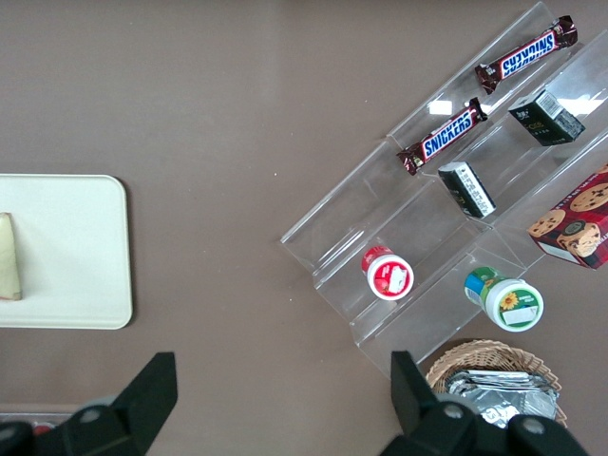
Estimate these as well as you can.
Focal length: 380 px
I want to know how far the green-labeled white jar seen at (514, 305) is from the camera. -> Looks like 14.9 inches.
